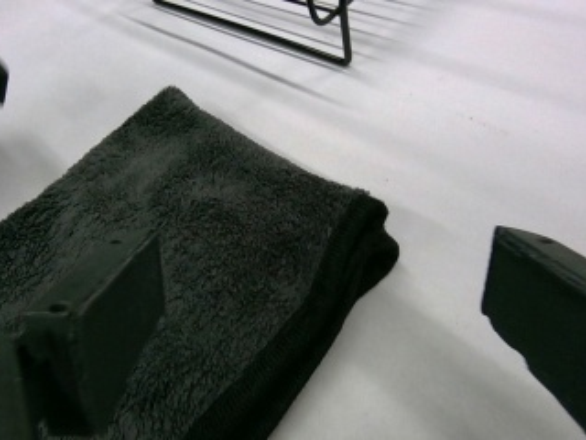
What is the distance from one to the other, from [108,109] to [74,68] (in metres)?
0.071

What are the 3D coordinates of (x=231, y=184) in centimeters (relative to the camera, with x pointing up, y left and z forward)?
(1.5, 2.7, 17.2)

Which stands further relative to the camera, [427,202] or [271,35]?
[271,35]

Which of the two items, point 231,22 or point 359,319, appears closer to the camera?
point 359,319

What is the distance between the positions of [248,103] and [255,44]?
5.8 centimetres

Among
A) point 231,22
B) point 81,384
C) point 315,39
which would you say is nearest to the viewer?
point 81,384

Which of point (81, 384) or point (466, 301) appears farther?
point (466, 301)

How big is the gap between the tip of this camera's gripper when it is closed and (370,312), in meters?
0.047

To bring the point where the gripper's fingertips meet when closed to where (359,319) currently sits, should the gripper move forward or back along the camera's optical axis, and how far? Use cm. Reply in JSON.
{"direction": "forward", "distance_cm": 3.1}

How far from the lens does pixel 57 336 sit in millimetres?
61

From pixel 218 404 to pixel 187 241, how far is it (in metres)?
0.071

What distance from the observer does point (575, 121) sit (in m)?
0.174

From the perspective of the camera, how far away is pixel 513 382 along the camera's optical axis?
0.123 metres

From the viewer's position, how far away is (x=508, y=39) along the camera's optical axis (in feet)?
0.700

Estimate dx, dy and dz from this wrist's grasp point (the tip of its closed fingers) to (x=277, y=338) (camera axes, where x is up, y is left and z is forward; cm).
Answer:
(-2.9, 1.2, 0.8)

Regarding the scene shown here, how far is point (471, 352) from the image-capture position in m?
0.130

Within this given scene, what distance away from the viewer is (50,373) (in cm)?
6.2

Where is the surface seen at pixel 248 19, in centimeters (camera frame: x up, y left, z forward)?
(14.1, 3.2, 27.8)

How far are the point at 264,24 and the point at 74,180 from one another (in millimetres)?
164

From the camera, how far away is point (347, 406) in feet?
0.421

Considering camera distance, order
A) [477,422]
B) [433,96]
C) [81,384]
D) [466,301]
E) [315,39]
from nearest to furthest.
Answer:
[81,384] → [477,422] → [466,301] → [433,96] → [315,39]

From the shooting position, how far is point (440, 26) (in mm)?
231

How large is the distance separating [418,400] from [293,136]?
13.2 cm

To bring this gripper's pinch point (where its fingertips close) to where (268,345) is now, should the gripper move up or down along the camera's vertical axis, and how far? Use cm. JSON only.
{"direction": "down", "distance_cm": 3.1}

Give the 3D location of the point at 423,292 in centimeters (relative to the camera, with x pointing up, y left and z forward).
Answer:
(-2.6, -4.7, 14.5)

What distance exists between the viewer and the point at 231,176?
0.174m

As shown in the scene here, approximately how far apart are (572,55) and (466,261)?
5.15 inches
